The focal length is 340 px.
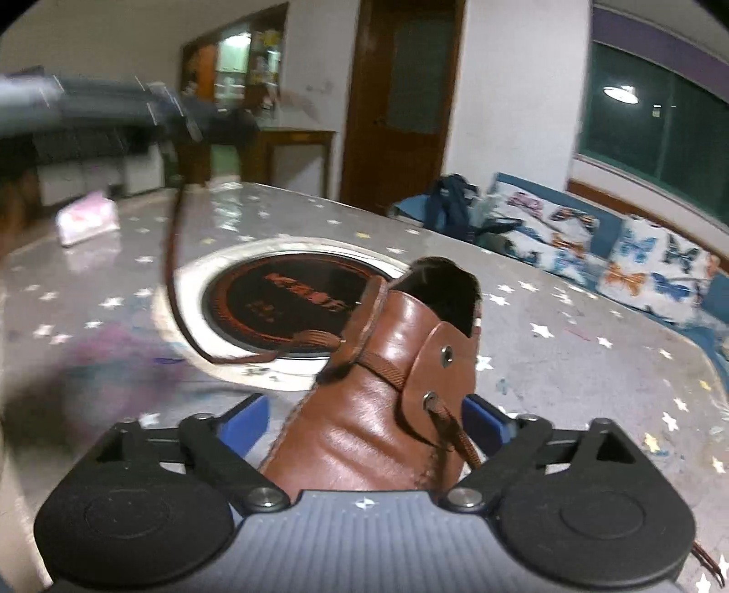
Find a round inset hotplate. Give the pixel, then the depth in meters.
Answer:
(283, 310), 0.341 meters

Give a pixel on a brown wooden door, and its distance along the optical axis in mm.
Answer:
(401, 100), 2196 mm

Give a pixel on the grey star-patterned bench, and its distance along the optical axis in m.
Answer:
(569, 365), 0.303 m

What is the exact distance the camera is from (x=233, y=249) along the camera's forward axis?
0.46 metres

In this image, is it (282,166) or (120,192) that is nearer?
(282,166)

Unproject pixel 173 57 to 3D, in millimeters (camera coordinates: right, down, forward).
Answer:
(-2566, -3478, 2979)

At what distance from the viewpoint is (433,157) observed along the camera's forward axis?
2.22 meters

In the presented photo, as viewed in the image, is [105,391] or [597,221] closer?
[105,391]

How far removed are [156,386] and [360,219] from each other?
494mm

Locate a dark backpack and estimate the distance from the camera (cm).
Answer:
(449, 203), 125.6 cm

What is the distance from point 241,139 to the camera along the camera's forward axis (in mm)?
125

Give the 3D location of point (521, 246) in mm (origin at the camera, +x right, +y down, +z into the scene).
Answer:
(752, -337, 1484)

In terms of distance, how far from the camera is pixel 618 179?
67.73 inches

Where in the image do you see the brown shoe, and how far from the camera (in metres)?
[377, 410], 0.159 metres

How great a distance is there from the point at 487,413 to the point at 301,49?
315.9 centimetres

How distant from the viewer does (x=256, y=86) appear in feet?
9.05

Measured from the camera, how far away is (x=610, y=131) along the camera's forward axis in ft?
5.55

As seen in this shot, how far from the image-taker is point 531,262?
144.6 centimetres

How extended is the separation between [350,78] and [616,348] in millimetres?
2565

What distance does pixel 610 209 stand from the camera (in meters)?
1.57

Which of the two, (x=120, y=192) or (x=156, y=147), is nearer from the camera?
(x=156, y=147)

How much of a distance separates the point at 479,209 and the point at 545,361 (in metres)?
1.12
